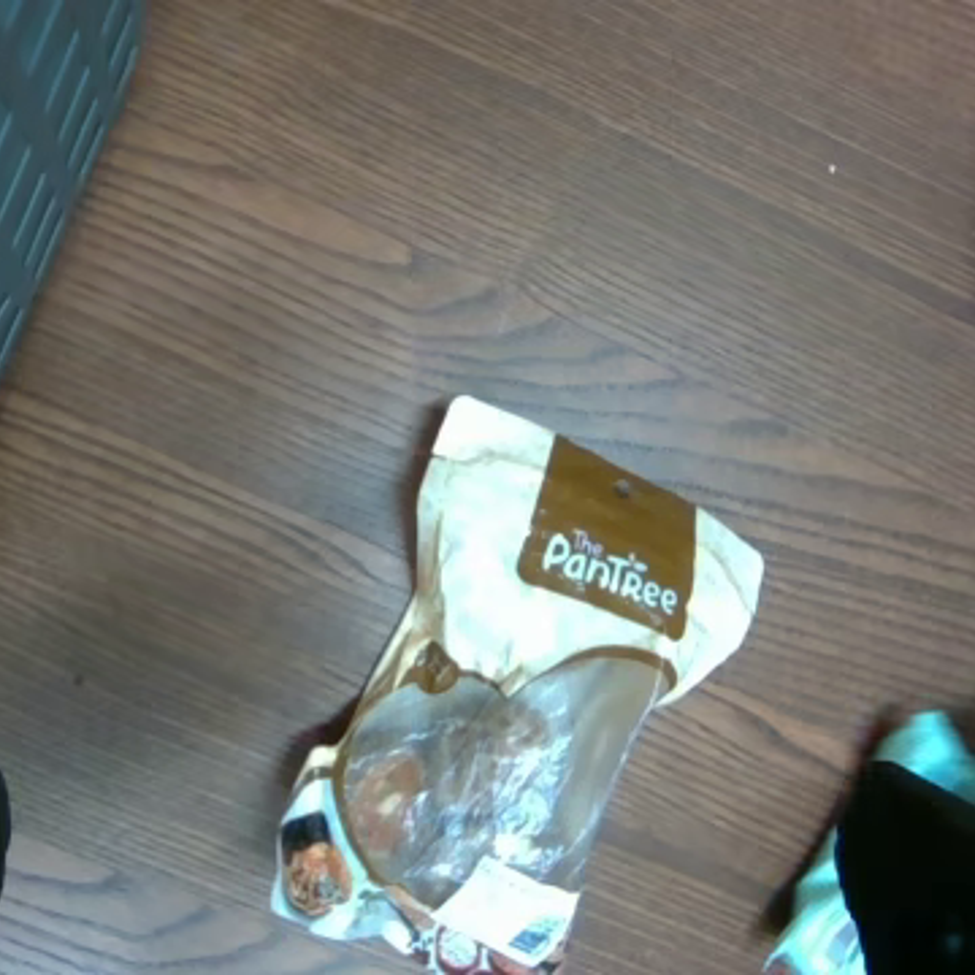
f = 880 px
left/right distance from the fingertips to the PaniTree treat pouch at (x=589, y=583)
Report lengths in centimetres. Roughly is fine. About 6 centimetres right.
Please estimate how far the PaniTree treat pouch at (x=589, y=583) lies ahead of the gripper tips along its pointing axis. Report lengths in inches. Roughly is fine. Approximately 8 inches.
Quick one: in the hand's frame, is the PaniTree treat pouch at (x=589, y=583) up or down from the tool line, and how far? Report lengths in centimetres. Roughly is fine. The gripper should go 10 centimetres down.
